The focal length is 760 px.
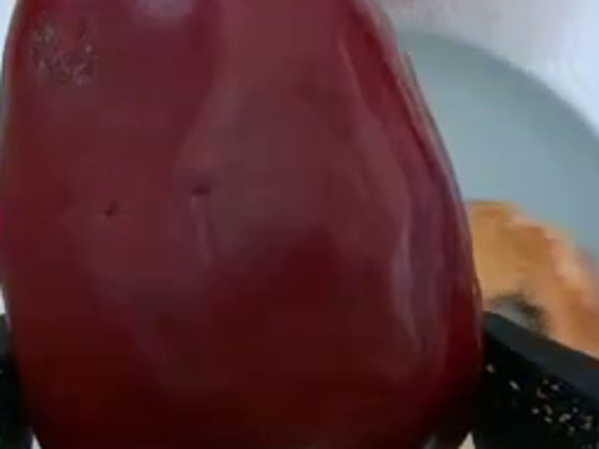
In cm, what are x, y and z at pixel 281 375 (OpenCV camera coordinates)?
(-0.2, 1.6, 8.3)

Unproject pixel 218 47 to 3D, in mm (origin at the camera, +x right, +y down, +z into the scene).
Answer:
(-9, -19, 81)

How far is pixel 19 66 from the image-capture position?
0.279 ft

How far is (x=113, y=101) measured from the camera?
0.268 feet

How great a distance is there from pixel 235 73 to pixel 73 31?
20mm

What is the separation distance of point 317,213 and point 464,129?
0.214 m

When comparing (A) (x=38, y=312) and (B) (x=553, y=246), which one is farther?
(B) (x=553, y=246)

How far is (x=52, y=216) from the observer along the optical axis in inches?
3.25

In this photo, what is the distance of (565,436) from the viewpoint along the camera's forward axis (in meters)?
0.087

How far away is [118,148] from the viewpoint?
81mm

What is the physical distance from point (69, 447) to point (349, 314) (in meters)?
0.037

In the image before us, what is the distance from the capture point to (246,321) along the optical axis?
81 mm

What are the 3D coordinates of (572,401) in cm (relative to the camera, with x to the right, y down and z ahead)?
(2.8, 1.9, 8.5)

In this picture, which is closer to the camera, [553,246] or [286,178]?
[286,178]

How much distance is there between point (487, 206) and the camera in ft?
0.881

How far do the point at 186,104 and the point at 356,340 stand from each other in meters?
0.031

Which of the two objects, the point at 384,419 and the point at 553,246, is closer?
the point at 384,419

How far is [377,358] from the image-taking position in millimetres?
83

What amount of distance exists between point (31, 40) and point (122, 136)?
17mm

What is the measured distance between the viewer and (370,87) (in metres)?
0.084
